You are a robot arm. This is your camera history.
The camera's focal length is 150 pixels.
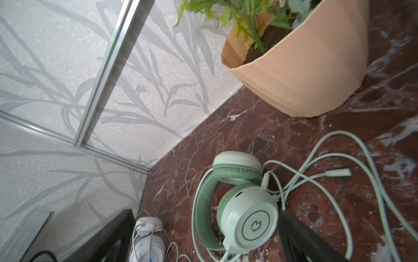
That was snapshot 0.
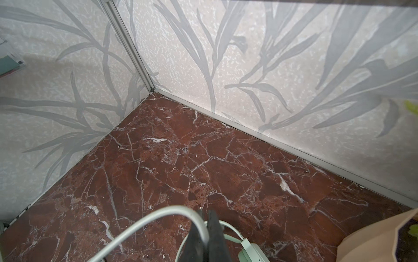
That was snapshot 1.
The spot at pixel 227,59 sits 16.4 in from the camera.
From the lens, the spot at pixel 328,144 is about 16.1 in away.
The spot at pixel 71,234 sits 17.2 in from the camera.
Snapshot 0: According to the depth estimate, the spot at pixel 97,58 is 19.5 in from the camera.
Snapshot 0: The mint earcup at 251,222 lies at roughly 8.9 in from the camera.
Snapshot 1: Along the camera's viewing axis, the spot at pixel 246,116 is 20.9 in out.
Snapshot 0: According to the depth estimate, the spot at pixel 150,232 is 18.0 in from the camera.
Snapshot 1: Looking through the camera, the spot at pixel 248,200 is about 16.2 in away.
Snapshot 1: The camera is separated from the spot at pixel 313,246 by 13.3 in.
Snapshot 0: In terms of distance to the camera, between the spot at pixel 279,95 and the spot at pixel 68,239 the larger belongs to the spot at pixel 68,239.
